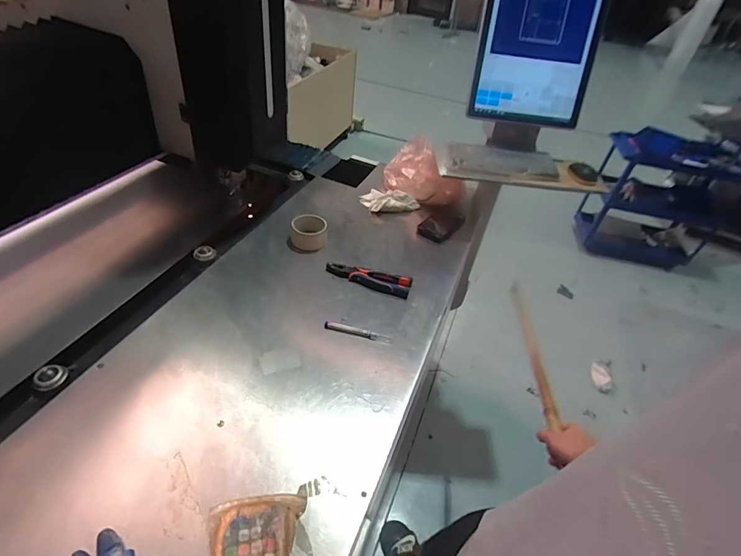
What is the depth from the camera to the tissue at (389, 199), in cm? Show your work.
Edge pixels: (359, 201), (417, 201)
Physical size parallel to the image plane ≈ 16.8 cm
Size in pixels = 417 - 359 = 58 px
Focal length ≈ 410 px
Distance from the camera = focal length * physical size / size in pixels = 410 * 16.8 / 58 = 118.8 cm
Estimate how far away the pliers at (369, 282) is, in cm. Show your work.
Edge pixels: (325, 265), (410, 289)
Physical size parallel to the image plane ≈ 20.2 cm
Size in pixels = sqrt((410 - 325)^2 + (289 - 265)^2) = 88 px
Distance from the camera = focal length * physical size / size in pixels = 410 * 20.2 / 88 = 94.1 cm
